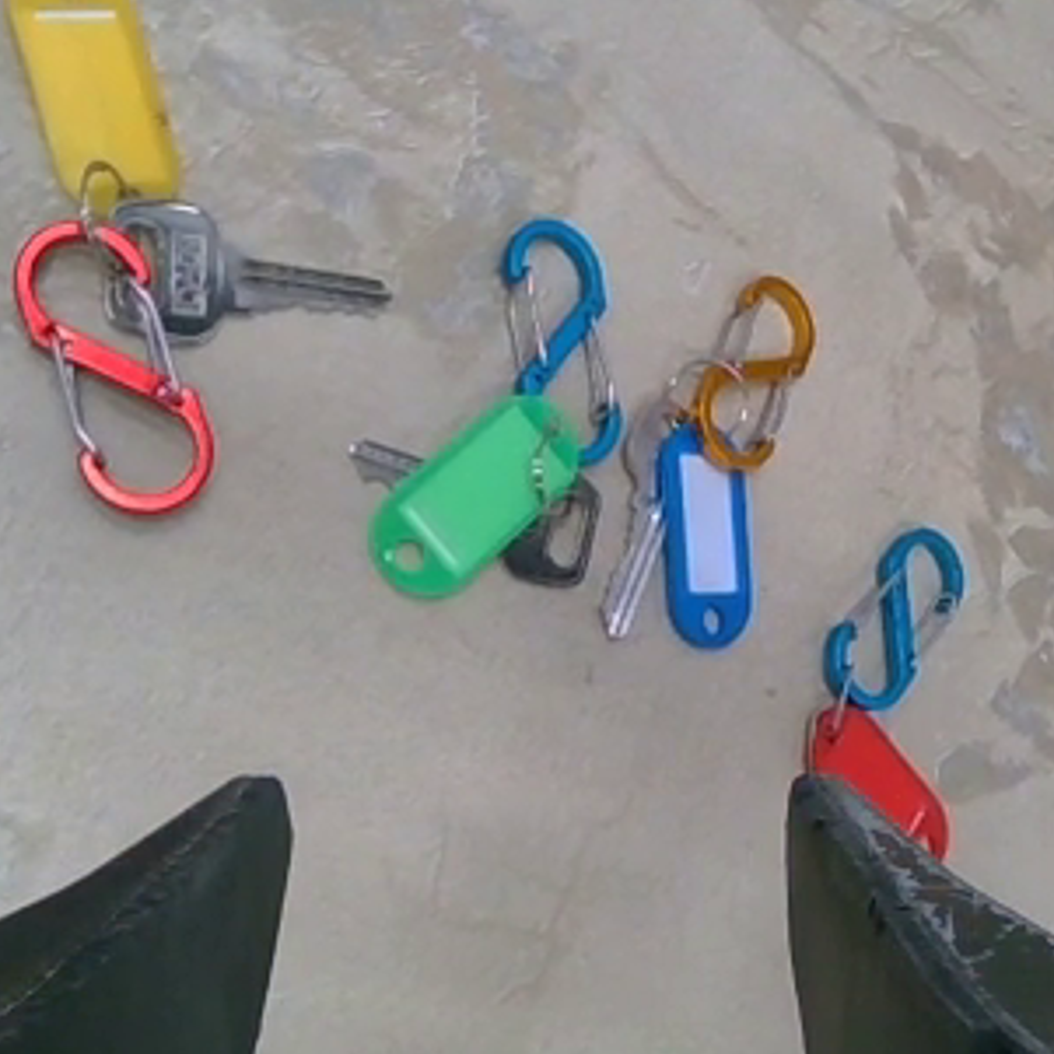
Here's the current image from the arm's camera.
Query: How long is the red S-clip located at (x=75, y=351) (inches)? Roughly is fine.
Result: ~2 inches
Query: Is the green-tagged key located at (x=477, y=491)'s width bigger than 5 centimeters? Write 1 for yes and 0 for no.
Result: 0
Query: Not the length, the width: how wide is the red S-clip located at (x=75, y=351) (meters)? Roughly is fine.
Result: ~0.02 meters
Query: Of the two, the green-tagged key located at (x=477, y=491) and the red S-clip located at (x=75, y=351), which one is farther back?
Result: The green-tagged key
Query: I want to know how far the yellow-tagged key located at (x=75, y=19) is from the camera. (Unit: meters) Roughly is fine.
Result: ~0.24 meters
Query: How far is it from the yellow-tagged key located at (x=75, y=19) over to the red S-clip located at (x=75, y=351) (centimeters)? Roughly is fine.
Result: ~6 centimeters
